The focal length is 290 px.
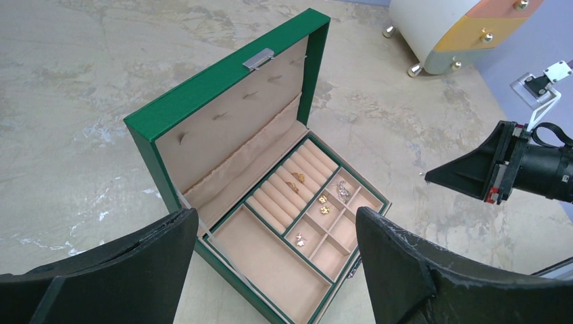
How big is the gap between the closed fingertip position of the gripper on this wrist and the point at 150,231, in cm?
6.2

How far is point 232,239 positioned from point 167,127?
0.196 meters

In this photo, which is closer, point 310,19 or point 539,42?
point 310,19

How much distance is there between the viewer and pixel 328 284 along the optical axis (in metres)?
0.352

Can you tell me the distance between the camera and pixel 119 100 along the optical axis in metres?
0.427

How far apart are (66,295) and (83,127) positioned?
1.368 ft

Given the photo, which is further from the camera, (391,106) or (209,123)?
(391,106)

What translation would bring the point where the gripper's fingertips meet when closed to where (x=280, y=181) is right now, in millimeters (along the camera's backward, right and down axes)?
(-242, -6, -2)

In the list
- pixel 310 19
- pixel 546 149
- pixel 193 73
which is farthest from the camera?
pixel 193 73

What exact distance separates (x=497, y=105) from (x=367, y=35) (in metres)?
0.387

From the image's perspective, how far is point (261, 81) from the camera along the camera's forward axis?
293 mm

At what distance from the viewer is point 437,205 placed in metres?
0.533

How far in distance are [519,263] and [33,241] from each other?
755mm

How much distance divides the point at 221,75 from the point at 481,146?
0.323 metres

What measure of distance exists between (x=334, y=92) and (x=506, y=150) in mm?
316

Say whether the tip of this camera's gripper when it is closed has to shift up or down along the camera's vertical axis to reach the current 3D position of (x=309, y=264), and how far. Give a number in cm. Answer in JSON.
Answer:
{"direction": "down", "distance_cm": 9.6}

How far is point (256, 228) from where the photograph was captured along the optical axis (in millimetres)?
366

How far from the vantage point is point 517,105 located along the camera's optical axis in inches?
28.55

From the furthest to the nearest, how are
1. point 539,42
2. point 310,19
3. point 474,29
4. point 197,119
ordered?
point 539,42 → point 474,29 → point 310,19 → point 197,119

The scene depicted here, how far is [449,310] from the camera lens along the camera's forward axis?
2.50 inches

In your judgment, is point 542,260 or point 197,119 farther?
point 542,260

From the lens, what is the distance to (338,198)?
0.424 metres

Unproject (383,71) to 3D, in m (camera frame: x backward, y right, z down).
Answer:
(-0.652, 0.209, -0.210)

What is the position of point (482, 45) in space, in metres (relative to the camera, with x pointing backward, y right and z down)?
(-0.617, 0.413, -0.256)

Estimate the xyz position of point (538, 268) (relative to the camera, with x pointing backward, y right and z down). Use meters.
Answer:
(-0.546, 0.472, 0.198)

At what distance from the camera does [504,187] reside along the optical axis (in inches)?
13.06

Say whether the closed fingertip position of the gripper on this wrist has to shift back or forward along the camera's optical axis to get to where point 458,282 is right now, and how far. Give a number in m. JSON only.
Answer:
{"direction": "back", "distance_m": 0.088}
